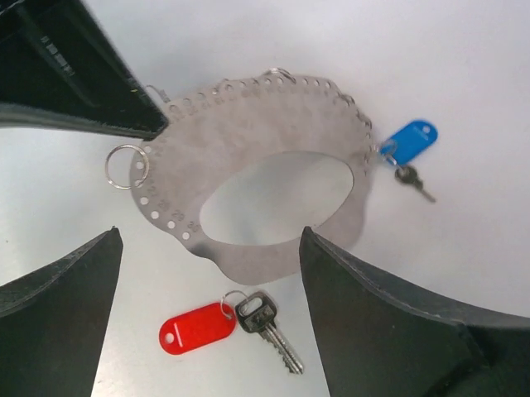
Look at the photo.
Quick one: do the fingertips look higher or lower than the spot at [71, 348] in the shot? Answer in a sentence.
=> In the shot, the fingertips appear higher than the spot at [71, 348].
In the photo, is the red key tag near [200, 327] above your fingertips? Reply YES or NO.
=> NO.
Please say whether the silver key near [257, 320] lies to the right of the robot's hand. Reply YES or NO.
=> YES.
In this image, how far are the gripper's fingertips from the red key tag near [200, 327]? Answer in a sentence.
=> The red key tag near [200, 327] lies roughly 94 millimeters from the fingertips.
